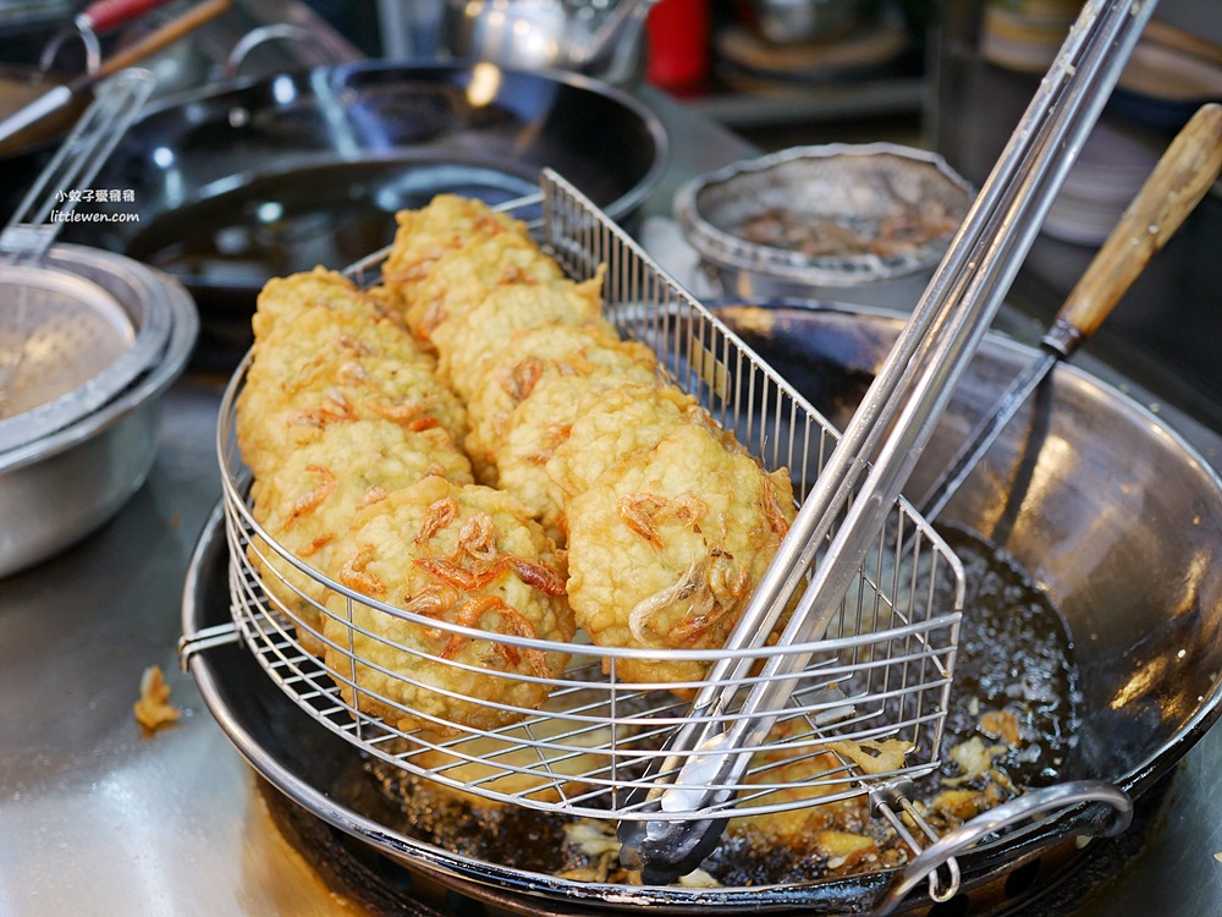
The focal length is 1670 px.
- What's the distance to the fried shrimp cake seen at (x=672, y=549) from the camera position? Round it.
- The depth is 0.68 m.
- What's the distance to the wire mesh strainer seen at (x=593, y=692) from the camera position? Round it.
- The depth is 0.77 m.
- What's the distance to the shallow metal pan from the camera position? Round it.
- The depth is 1.20 m.
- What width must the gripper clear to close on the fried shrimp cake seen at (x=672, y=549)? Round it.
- 0.10 m wide.
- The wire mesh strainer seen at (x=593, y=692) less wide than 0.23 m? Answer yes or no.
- No.
